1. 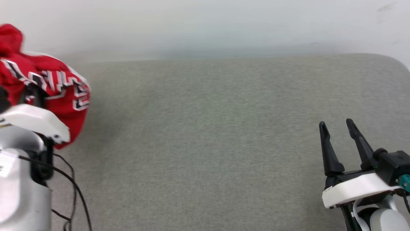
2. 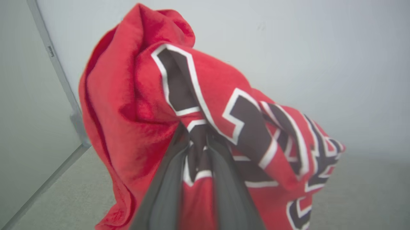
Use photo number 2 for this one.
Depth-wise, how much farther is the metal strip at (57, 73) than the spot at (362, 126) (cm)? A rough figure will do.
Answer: Around 9 cm.
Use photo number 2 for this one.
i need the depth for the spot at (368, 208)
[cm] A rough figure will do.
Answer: Around 26 cm.
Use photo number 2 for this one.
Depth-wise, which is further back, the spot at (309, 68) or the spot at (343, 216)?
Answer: The spot at (309, 68).
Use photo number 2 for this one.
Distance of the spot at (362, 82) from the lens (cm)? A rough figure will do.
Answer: Around 44 cm.
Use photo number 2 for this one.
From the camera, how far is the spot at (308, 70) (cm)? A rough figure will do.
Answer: Around 46 cm.
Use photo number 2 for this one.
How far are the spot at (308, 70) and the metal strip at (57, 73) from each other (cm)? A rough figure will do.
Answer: Around 90 cm.
